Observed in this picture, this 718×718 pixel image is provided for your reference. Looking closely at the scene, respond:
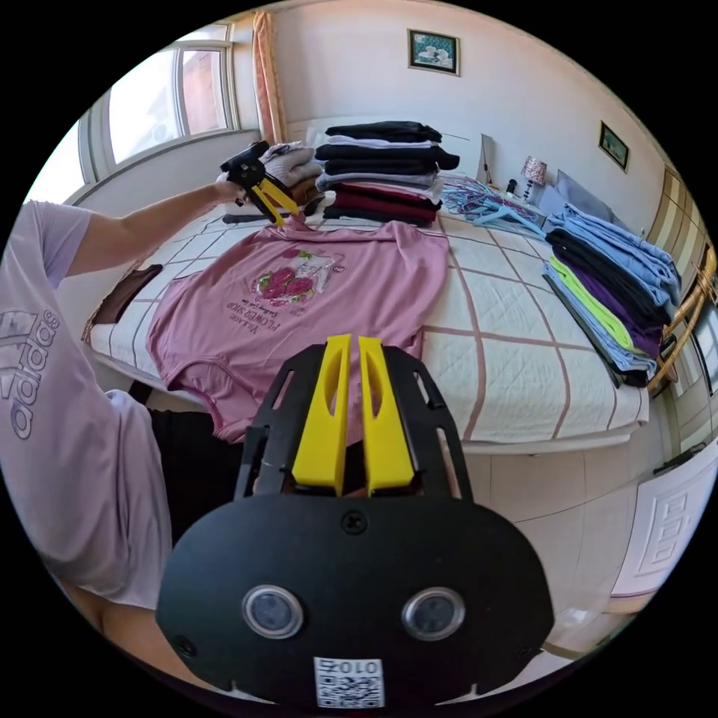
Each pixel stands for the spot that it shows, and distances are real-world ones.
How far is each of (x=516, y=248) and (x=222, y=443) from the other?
921 millimetres

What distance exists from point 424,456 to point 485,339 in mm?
320

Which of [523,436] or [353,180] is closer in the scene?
[523,436]

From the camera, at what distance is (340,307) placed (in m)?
0.337

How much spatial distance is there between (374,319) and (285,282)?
19.5 cm

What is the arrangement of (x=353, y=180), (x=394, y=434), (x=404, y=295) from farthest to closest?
1. (x=353, y=180)
2. (x=404, y=295)
3. (x=394, y=434)

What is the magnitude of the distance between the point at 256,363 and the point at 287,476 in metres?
0.279

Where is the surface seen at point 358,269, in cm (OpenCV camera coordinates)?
(0.4, -19.0, 38.9)

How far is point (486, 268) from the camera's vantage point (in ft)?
1.396

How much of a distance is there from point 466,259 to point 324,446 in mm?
550

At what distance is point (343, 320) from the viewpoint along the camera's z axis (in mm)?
323

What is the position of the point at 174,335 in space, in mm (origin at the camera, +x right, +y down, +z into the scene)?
(-370, -64, 331)

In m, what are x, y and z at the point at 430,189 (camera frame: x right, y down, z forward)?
(0.195, -0.468, 0.422)

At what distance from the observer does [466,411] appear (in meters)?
0.287

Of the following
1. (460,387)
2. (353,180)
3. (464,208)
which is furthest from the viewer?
(464,208)

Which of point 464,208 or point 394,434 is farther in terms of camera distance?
point 464,208

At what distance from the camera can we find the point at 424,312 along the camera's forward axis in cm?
32.1

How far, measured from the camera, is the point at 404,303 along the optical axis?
0.340m

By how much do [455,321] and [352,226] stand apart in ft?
1.393

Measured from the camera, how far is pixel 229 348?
31.1 cm

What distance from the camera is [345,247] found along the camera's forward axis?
443 millimetres

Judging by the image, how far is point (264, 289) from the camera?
1.207 ft

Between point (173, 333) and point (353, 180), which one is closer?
point (173, 333)
